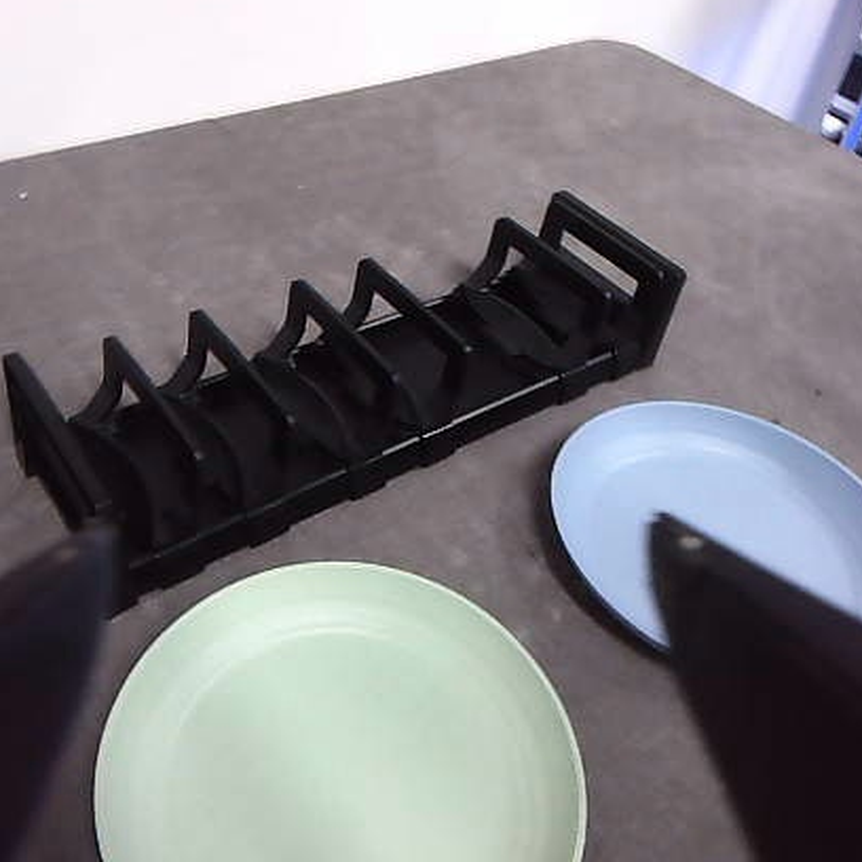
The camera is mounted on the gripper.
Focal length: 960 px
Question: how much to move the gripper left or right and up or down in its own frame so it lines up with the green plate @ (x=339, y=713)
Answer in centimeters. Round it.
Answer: The gripper should go 2 cm to the left and 23 cm down.

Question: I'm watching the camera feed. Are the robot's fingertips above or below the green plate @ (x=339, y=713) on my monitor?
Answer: In the picture, the robot's fingertips are above the green plate @ (x=339, y=713).

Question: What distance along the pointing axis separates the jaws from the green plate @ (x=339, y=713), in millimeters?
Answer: 234 mm.

